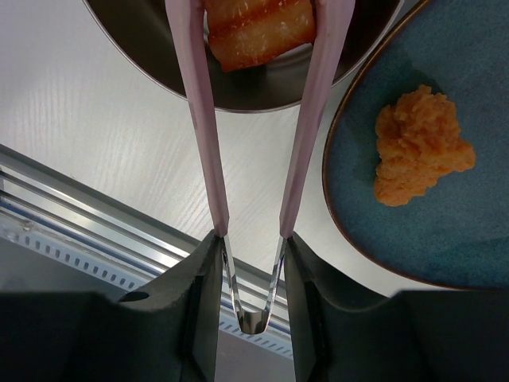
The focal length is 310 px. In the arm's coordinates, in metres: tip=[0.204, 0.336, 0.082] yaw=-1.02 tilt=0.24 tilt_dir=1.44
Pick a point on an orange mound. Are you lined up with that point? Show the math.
Orange mound: pixel (421, 147)
Going straight down, the gripper lands at: (275, 152)
Gap right in the picture ~ 0.069 m
Gap up in the picture ~ 0.041 m
Picture right, in the arm's axes = (cos(yaw), sin(yaw)) = (cos(-1.02), sin(-1.02)) = (0.523, -0.852)
Picture up, in the arm's axes = (-sin(yaw), cos(yaw)) = (0.852, 0.523)
Move = gap right * picture right + gap up * picture up = 0.069 * (0.523, -0.852) + 0.041 * (0.852, 0.523) = (0.071, -0.037) m
Target = tip + move = (0.204, 0.336) + (0.071, -0.037) = (0.275, 0.299) m
Distance to move = sqrt(0.071**2 + (-0.037)**2) = 0.080 m
Lined up (within 0.02 m)? 0.080 >= 0.02, so no
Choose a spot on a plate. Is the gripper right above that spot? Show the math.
Plate: pixel (446, 239)
Going straight down, the gripper lands at: (275, 152)
Gap right in the picture ~ 0.120 m
Gap up in the picture ~ -0.049 m
Picture right, in the arm's axes = (cos(yaw), sin(yaw)) = (cos(-1.02), sin(-1.02)) = (0.523, -0.852)
Picture up, in the arm's axes = (-sin(yaw), cos(yaw)) = (0.852, 0.523)
Move = gap right * picture right + gap up * picture up = 0.120 * (0.523, -0.852) + (-0.049) * (0.852, 0.523) = (0.021, -0.128) m
Target = tip + move = (0.204, 0.336) + (0.021, -0.128) = (0.225, 0.208) m
Distance to move = sqrt(0.021**2 + (-0.128)**2) = 0.130 m
Lined up (within 0.02 m)? 0.130 >= 0.02, so no
